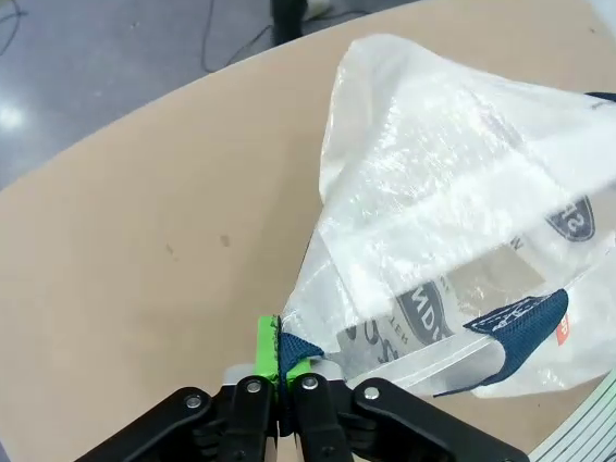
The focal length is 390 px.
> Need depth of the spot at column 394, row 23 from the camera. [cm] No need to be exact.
about 48 cm
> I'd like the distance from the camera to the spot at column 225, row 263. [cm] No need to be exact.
about 39 cm
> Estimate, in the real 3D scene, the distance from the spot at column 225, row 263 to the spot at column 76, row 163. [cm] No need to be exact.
about 22 cm
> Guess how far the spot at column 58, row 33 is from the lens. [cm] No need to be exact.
about 149 cm
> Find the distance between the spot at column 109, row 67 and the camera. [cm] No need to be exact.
about 146 cm
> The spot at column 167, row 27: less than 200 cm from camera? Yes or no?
yes
